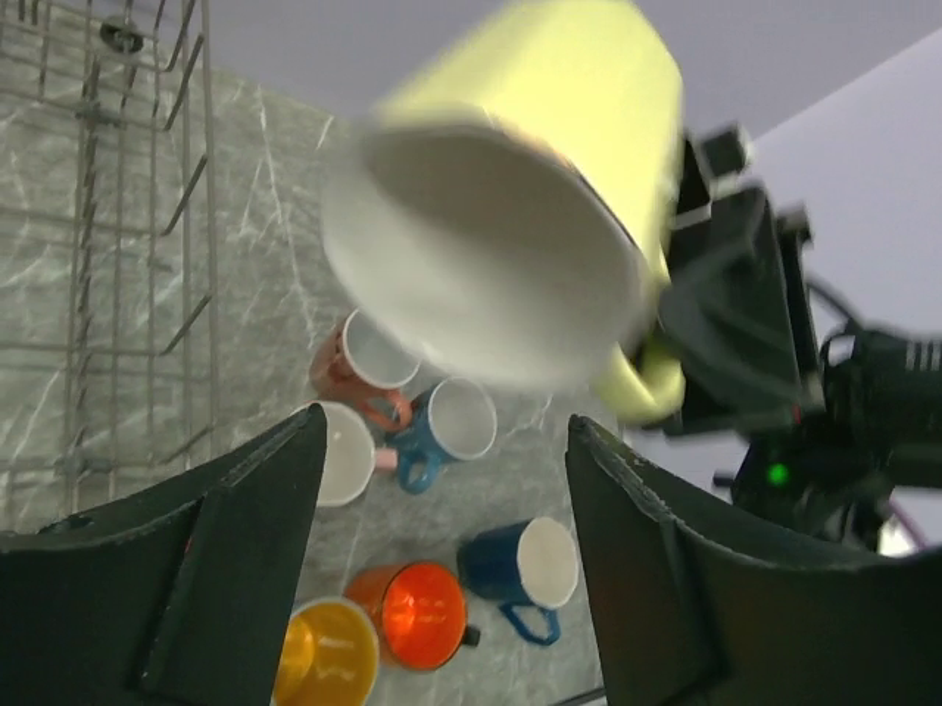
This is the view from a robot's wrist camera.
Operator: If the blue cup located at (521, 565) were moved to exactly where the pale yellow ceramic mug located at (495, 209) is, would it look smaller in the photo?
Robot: No.
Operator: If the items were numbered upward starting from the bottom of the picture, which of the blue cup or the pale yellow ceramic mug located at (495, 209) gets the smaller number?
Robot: The blue cup.
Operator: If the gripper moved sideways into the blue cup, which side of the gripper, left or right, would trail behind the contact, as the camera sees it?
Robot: Left.
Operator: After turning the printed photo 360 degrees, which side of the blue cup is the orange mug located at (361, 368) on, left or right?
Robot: Left.
